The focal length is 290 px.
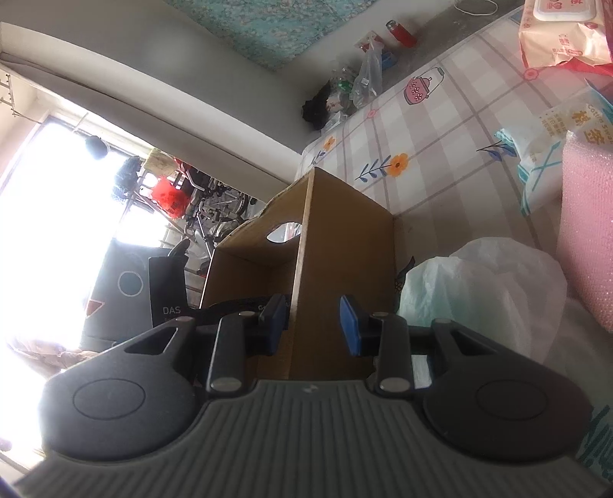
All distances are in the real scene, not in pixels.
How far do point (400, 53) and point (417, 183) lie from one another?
4.857ft

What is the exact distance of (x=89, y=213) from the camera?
2.016 metres

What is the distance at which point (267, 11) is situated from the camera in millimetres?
1295

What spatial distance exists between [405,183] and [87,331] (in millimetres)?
2482

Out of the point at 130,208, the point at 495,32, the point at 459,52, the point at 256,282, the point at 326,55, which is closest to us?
the point at 495,32

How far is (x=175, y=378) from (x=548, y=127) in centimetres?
32.0

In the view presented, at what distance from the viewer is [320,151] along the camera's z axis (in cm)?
59.8

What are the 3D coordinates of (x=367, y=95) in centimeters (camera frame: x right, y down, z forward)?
(29.1, -72.4, 135.9)

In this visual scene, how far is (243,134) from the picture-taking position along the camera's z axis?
1525mm

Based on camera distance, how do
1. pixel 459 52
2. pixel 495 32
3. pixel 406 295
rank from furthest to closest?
pixel 459 52 → pixel 495 32 → pixel 406 295

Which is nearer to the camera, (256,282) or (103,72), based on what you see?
(256,282)

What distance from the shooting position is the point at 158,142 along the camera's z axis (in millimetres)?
1425

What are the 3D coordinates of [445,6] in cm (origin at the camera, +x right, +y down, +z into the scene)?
(76.0, -129.8, 111.3)

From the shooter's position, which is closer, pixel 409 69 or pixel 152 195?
pixel 409 69

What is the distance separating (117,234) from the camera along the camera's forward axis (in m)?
2.113

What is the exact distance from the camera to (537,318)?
116 millimetres

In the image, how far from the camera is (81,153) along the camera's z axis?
2021 millimetres

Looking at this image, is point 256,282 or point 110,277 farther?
point 110,277

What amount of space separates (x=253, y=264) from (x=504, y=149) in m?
0.423

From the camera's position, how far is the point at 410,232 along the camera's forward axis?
31.7cm

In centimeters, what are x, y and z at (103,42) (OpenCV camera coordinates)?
(-116.3, -107.4, 101.0)

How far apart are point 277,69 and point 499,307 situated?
1941mm

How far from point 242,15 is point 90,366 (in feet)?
6.175
